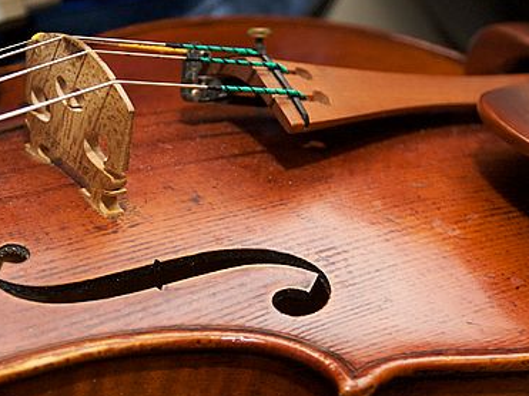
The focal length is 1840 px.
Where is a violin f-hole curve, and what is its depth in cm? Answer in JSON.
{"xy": [164, 277], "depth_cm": 34.4}
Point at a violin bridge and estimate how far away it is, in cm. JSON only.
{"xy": [79, 118], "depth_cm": 35.6}
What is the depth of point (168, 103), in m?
0.397
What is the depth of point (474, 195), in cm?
38.1
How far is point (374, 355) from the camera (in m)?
0.336
